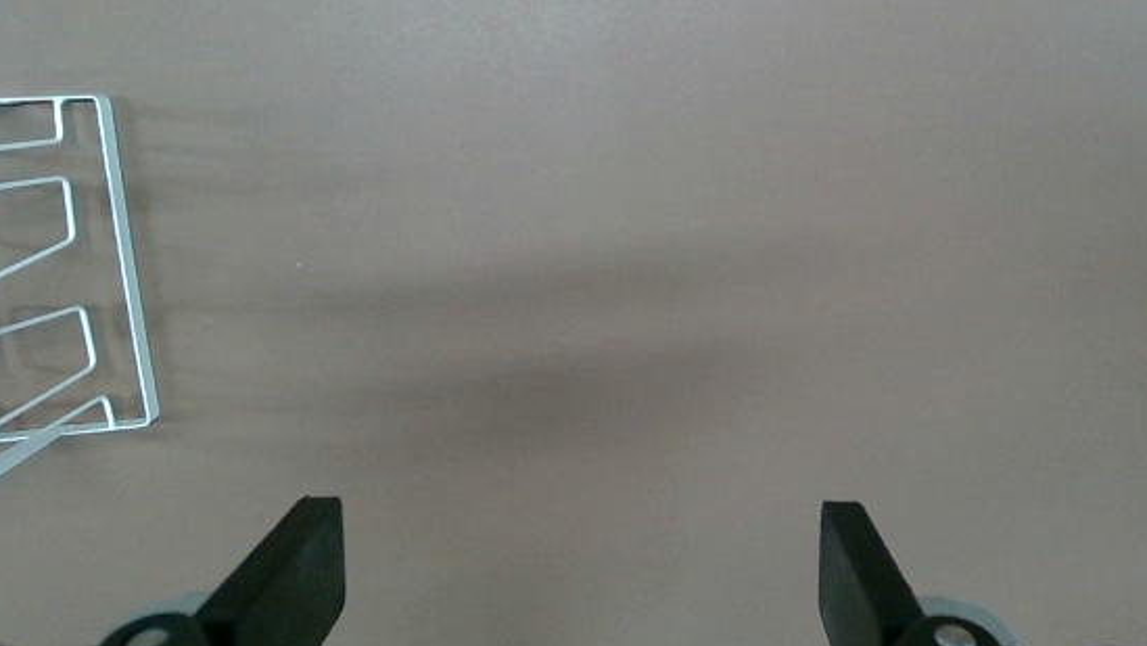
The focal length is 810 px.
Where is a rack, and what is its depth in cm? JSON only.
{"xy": [65, 260], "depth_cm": 54.2}
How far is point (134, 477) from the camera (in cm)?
57.0
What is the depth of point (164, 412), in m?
0.565
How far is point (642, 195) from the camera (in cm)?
56.9
